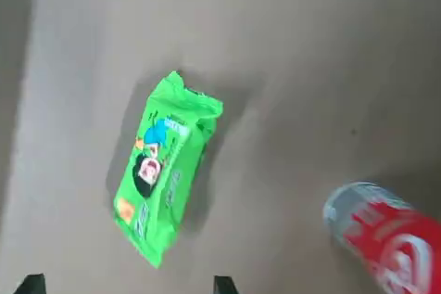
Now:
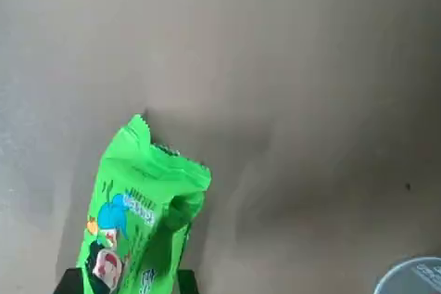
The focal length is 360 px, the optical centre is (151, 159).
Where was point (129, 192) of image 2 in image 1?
[169, 117]
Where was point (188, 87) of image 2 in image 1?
[210, 52]
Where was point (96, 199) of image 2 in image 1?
[144, 125]
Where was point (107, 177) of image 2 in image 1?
[152, 109]
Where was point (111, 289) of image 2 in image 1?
[151, 183]
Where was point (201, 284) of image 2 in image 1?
[208, 195]
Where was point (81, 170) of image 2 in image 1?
[130, 106]
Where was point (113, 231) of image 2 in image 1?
[155, 144]
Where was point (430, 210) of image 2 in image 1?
[367, 149]
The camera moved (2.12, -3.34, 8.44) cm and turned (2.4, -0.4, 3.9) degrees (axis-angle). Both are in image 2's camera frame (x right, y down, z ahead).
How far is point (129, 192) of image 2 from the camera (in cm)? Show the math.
Match in image 1: (169, 117)
Lens distortion: small
Without the rotation = (169, 117) rotated by (-2.4, 0.4, -3.9) degrees = (169, 131)
Disparity in y = 131 - 192 = -61 px
Pixels from centre = 131 - 159 = -28 px
Depth = (focal length * move down - pixels from centre * move ahead) / disparity = (360 * (-3.34) - (-28) * 8.44) / (-61) = (-1202.4 - (-236.32)) / (-61) = -966.08 / (-61) = 15.8 cm
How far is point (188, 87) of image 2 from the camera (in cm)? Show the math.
Match in image 1: (210, 52)
Lens distortion: small
Without the rotation = (210, 52) rotated by (-2.4, 0.4, -3.9) degrees = (205, 64)
Disparity in y = 64 - 87 = -23 px
Pixels from centre = 64 - 159 = -95 px
Depth = (focal length * move down - pixels from centre * move ahead) / disparity = (360 * (-3.34) - (-95) * 8.44) / (-23) = (-1202.4 - (-801.8)) / (-23) = -400.6 / (-23) = 17.4 cm
